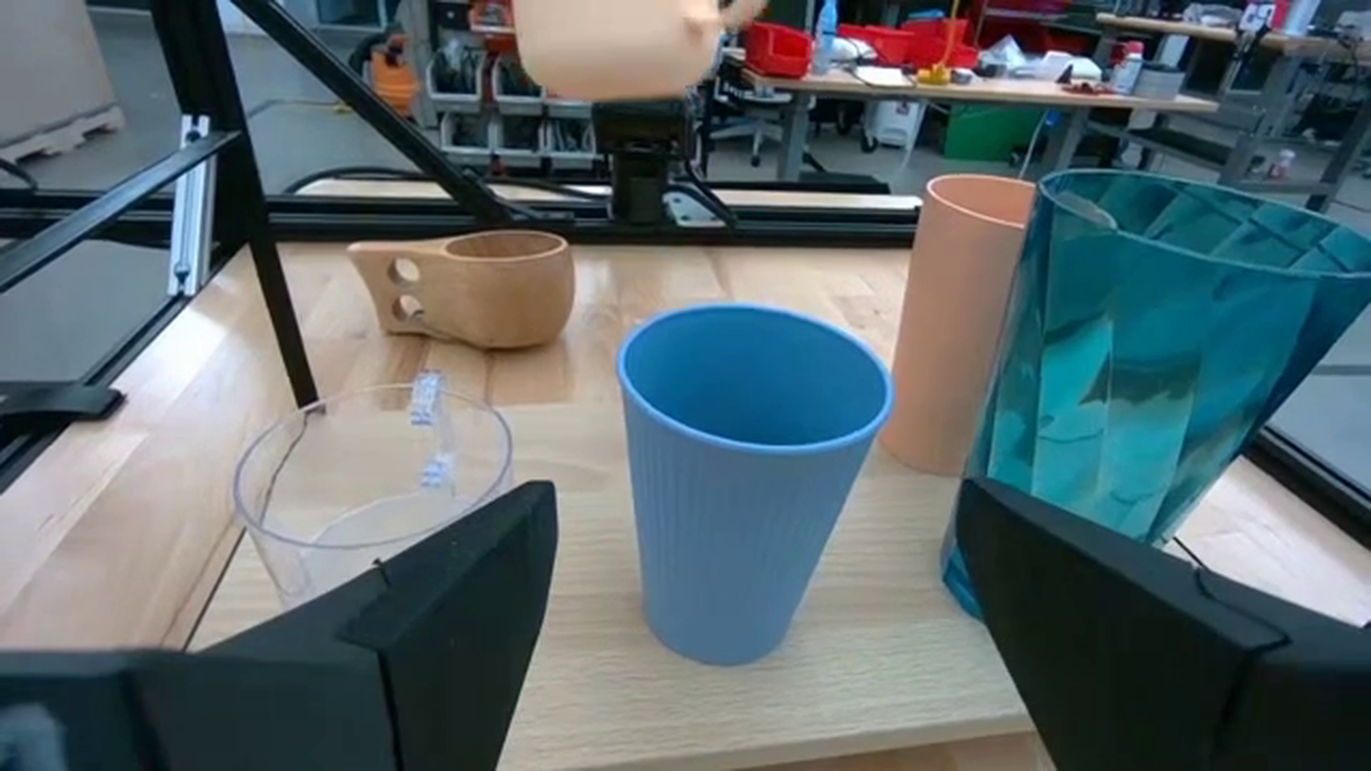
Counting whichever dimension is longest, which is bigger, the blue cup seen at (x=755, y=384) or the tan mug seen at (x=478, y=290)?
I'd go with the tan mug.

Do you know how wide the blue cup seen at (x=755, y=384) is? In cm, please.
About 6.6 cm, judging by the image.

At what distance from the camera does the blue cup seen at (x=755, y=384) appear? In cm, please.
It's about 24.9 cm away.

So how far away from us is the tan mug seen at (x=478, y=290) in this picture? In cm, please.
I'd estimate 46.0 cm.

